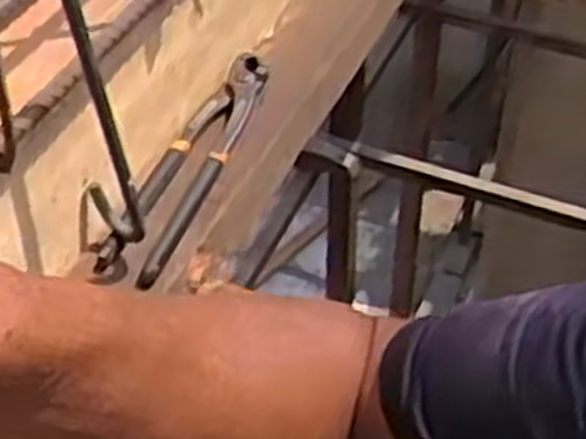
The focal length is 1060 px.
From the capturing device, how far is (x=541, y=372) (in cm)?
36.2

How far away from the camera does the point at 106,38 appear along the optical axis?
1.960 ft

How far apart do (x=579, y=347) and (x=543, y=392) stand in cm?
1.9

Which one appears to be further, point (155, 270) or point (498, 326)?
point (155, 270)

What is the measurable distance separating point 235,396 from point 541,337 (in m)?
0.11

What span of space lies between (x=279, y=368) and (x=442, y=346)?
6.2 cm

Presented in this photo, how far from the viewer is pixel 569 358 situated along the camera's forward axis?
35.8 cm

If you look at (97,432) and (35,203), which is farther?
(35,203)

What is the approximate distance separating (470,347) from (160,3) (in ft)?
1.12

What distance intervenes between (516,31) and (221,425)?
2451mm

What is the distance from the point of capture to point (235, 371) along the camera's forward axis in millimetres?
375

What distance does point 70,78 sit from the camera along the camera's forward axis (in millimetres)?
567

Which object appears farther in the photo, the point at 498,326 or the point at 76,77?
the point at 76,77

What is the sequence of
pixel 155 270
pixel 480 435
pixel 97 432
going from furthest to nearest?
pixel 155 270
pixel 480 435
pixel 97 432

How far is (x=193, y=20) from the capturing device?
0.71 metres

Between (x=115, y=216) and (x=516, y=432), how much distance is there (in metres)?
0.37

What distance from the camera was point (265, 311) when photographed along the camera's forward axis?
409 millimetres

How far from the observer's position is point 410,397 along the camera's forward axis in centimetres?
38.9

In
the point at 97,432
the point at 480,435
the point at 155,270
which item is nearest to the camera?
the point at 97,432

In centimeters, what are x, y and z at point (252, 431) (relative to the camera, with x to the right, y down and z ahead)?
(-1.4, 7.5, 38.2)

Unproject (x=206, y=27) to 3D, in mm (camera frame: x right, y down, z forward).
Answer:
(-61, -135, 735)

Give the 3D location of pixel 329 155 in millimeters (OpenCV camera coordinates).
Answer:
(75, -131, 2173)

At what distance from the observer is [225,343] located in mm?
376
